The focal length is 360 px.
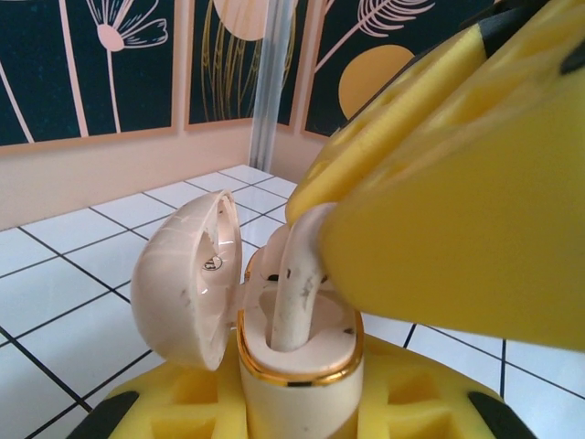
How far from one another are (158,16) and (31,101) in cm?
23.2

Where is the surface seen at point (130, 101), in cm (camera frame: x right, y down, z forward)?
(-25.2, -18.9, 56.5)

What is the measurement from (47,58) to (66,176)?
0.16 meters

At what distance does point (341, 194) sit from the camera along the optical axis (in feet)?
0.24

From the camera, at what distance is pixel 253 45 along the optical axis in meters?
0.77

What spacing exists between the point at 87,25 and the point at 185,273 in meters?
0.56

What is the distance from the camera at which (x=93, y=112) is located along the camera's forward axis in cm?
52.0

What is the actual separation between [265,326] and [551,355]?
50.1 centimetres

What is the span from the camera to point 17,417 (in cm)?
26.4

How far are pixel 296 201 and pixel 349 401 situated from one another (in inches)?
1.47

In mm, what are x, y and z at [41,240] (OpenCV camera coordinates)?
(-324, 24, 466)

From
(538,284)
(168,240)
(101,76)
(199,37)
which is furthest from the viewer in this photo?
(199,37)

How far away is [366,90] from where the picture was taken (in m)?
0.75

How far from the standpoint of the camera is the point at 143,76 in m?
0.57

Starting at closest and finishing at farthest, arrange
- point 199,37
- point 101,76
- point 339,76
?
point 101,76, point 199,37, point 339,76

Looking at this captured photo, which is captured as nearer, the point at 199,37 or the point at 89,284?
the point at 89,284

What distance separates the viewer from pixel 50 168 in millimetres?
495

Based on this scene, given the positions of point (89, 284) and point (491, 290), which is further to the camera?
point (89, 284)

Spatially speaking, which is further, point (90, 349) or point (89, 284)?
point (89, 284)

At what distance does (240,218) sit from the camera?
2.037 feet

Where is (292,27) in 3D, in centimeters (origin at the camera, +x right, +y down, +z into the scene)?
(0.3, -42.2, 78.3)

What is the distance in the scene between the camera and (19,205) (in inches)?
18.77

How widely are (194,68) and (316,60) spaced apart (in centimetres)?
27.5
